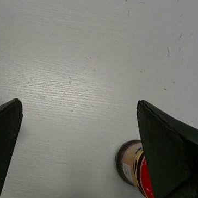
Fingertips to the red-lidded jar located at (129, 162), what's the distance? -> Close to 149mm.
